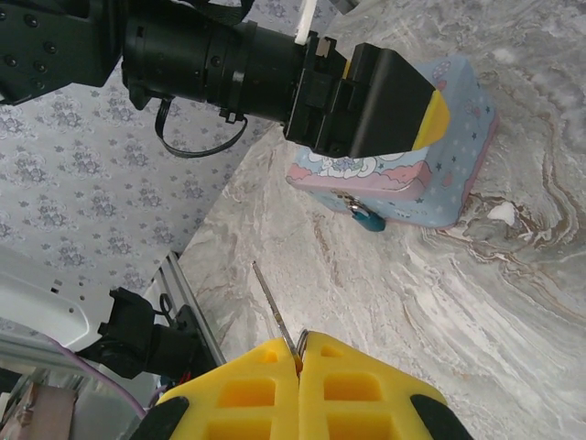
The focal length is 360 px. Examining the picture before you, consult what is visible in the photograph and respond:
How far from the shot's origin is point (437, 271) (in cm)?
29.8

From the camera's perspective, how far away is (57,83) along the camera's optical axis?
0.20 meters

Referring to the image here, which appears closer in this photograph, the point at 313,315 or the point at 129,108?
the point at 313,315

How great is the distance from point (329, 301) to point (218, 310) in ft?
0.70

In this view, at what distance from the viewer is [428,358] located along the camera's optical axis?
27.0 cm

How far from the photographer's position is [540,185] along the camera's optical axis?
0.27 meters

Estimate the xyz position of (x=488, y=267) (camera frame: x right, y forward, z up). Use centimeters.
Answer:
(14.7, 26.9, -3.5)

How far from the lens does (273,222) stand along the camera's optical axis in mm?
523

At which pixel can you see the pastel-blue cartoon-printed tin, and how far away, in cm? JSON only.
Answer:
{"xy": [463, 124], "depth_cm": 28.7}

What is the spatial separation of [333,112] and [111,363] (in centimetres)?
39.5

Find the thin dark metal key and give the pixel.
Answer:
(272, 302)

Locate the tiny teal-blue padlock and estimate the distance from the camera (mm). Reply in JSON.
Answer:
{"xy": [366, 218], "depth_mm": 352}

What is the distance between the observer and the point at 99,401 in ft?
2.22

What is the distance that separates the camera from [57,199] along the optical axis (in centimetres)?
64.6

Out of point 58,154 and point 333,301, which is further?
point 58,154

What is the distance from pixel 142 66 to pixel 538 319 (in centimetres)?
29.5

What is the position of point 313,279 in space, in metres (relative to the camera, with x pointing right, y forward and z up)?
(0.022, 0.404, -0.066)

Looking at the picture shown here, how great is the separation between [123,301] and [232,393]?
0.42 metres

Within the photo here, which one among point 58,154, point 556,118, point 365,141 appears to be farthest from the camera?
point 58,154

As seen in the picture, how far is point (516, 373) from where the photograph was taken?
22.5 cm
